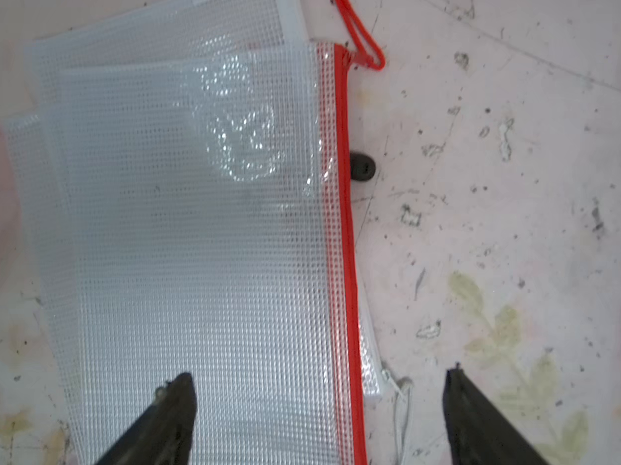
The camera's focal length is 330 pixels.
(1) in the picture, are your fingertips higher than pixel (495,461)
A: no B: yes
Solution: B
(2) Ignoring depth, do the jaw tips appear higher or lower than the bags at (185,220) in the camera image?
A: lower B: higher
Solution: A
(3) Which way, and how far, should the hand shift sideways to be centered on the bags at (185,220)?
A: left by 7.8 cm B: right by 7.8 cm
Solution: A
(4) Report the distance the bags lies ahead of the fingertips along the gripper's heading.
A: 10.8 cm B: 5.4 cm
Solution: A
